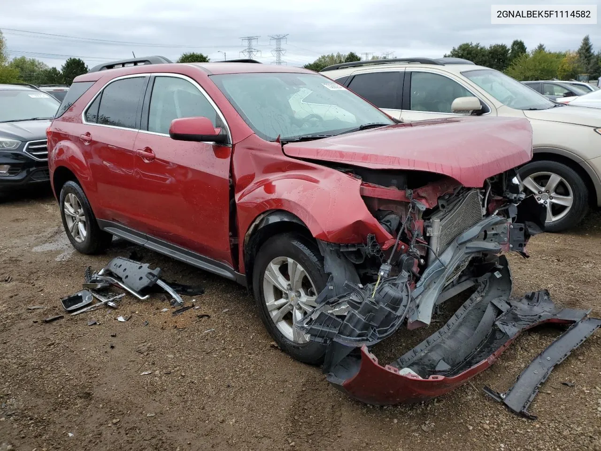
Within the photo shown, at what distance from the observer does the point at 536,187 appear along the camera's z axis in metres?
5.47

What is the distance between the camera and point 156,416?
2.66 metres

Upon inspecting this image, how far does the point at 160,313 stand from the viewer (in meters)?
3.87

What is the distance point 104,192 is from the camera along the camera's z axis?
454 centimetres

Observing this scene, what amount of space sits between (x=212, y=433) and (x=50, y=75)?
45.5 meters

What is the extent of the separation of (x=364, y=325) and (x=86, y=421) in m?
1.62

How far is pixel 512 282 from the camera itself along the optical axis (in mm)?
3771

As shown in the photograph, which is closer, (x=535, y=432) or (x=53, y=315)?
(x=535, y=432)

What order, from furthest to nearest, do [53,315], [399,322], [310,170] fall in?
1. [53,315]
2. [310,170]
3. [399,322]

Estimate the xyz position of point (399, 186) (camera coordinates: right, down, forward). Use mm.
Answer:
(543, -212, 2641)

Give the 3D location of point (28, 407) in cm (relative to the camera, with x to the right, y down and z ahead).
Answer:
(-157, 105, 279)

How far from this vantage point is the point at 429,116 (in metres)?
5.95

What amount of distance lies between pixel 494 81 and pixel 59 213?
6.55 metres

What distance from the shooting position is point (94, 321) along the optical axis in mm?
3768

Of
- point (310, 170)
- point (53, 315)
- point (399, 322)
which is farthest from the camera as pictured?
point (53, 315)

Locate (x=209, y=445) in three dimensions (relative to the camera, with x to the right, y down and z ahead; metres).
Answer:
(-0.46, 1.11, 2.43)

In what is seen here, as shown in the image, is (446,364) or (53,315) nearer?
(446,364)

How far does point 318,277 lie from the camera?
2.75 metres

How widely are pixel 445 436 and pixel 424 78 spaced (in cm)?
482

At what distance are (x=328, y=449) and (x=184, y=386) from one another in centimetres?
101

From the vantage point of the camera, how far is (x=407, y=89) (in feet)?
20.5

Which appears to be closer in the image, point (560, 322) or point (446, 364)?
point (446, 364)

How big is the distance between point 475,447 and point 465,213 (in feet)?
4.29
